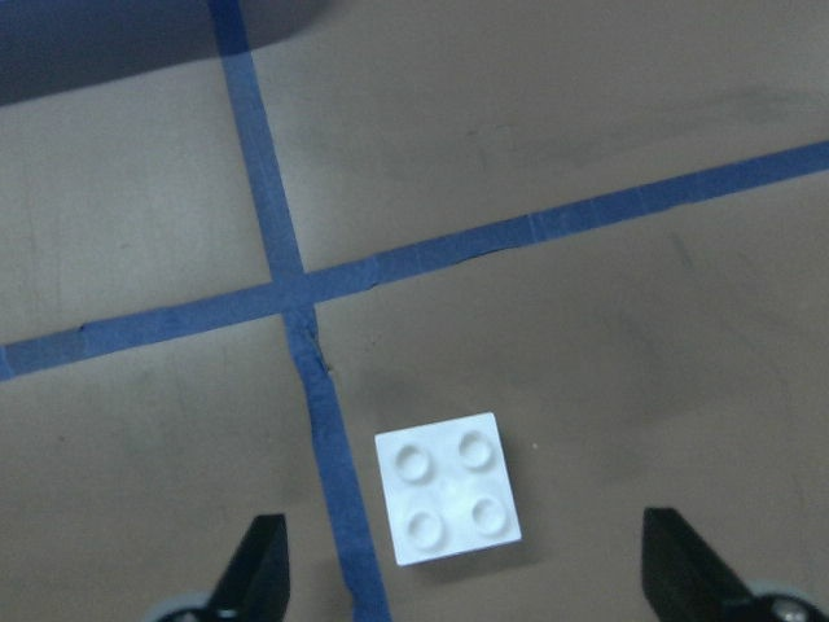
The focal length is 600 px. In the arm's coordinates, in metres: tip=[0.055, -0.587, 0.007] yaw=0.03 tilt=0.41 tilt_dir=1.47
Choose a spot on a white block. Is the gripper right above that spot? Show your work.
White block: at (450, 506)
Where the gripper would land: (461, 527)
Offset right in the image ≈ -0.004 m
Offset up in the image ≈ 0.006 m
Image right, in the arm's axes = (cos(yaw), sin(yaw)) = (cos(0.03), sin(0.03)) = (1.000, 0.030)
Image up, in the arm's axes = (-sin(yaw), cos(yaw)) = (-0.030, 1.000)
Move = offset right · image right + offset up · image up = -0.004 · (1.000, 0.030) + 0.006 · (-0.030, 1.000) = (-0.004, 0.006) m
Goal = tip + move = (0.055, -0.587) + (-0.004, 0.006) = (0.051, -0.581) m
Length of the move = √((-0.004)² + 0.006²) = 0.007 m
Lined up (within 0.02 m)? 0.007 < 0.02, so yes
